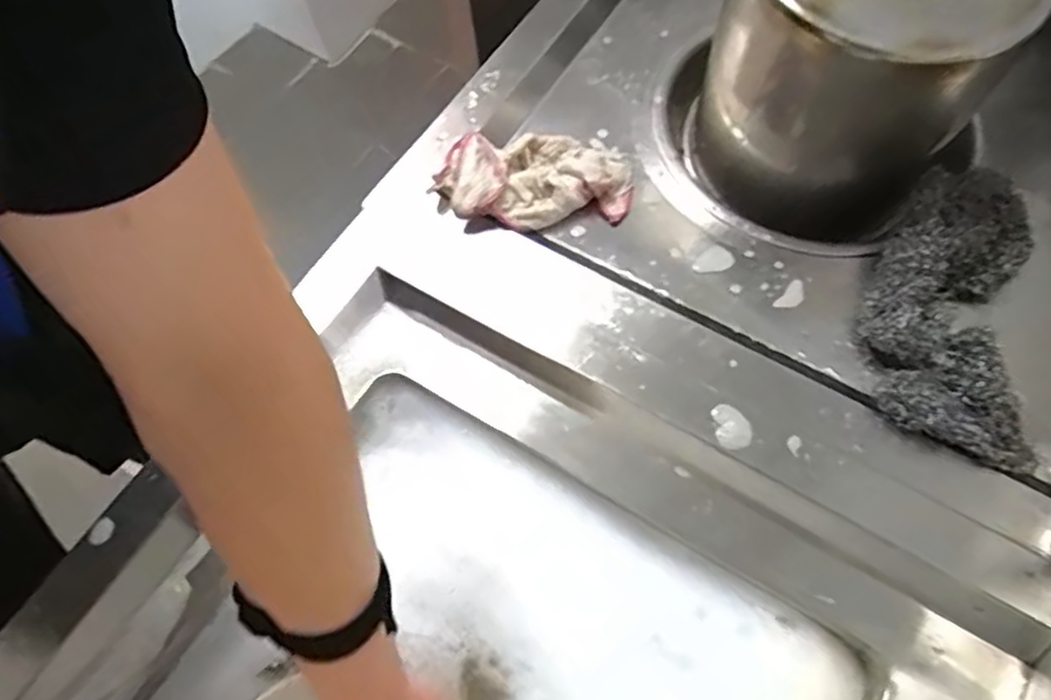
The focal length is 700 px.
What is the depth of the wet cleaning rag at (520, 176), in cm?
58.0
